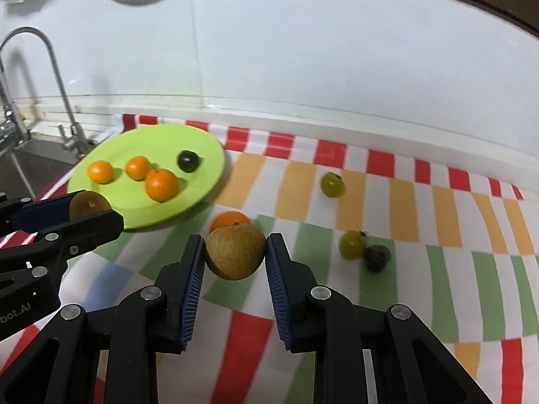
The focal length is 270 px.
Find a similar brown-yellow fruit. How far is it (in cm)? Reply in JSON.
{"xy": [234, 254], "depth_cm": 10.6}
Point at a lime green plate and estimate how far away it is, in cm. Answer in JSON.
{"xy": [160, 142], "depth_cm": 40.8}
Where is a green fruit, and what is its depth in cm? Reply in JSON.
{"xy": [352, 244], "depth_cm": 22.8}
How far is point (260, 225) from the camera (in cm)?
28.3
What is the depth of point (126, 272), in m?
0.24
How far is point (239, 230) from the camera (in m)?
0.11
